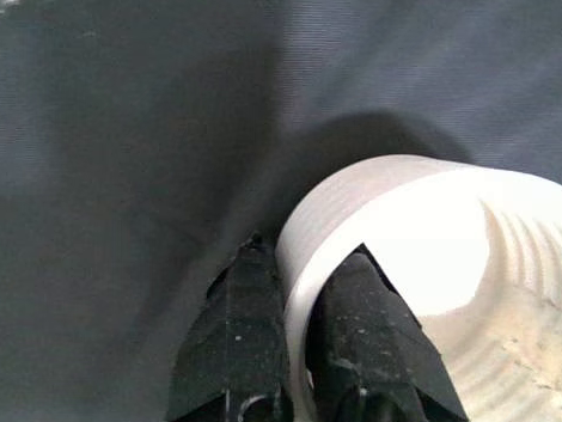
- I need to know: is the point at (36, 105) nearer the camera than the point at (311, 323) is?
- No
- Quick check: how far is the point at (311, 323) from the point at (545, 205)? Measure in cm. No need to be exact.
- 5cm
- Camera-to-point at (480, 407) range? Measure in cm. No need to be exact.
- 11cm
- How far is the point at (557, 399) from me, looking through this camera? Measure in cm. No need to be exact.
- 10cm
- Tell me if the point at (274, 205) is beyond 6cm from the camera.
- Yes
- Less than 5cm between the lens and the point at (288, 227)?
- No
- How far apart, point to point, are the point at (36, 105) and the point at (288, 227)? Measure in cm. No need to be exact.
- 6cm
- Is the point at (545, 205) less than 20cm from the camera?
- Yes
